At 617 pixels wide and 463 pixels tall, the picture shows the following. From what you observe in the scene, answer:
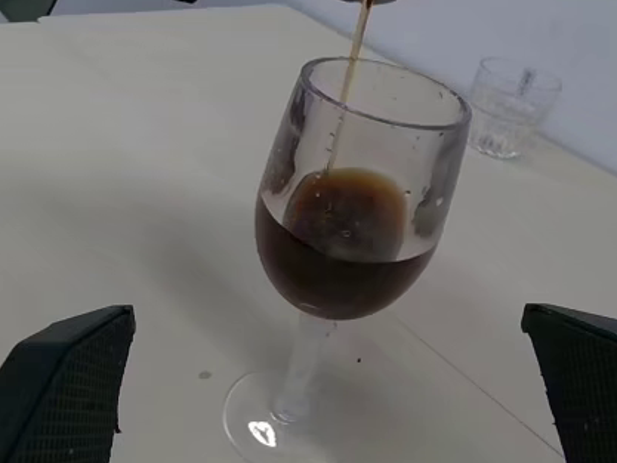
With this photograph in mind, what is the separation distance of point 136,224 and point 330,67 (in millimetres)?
228

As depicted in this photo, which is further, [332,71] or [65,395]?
[332,71]

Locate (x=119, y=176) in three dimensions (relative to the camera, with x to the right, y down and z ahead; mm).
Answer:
(-141, -41, 427)

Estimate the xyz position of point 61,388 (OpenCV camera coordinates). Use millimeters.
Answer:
(-30, 19, 68)

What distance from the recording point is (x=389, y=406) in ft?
0.992

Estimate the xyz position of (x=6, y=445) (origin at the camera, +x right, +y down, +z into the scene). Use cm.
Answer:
(-3.1, 2.2, 5.7)

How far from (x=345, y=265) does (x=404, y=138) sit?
0.148 ft

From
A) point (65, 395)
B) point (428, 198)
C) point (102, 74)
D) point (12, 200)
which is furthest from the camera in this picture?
point (102, 74)

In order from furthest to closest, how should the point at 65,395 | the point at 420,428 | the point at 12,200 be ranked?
the point at 12,200, the point at 420,428, the point at 65,395

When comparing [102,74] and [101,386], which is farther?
[102,74]

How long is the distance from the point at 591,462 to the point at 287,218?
12.7cm

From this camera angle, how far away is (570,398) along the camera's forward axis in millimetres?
89

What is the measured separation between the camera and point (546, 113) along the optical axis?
58.9cm

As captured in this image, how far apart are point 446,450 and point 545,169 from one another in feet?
1.267

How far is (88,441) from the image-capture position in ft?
0.247

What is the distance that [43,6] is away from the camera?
0.860 meters

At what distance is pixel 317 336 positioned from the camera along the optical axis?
0.242 m

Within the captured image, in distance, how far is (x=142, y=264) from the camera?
1.158ft

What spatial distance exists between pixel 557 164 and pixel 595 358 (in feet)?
1.868

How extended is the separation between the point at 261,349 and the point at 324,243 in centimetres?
14.3

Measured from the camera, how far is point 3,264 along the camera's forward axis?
327 millimetres

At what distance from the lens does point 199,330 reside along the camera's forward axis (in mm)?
319

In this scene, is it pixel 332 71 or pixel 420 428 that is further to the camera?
pixel 420 428
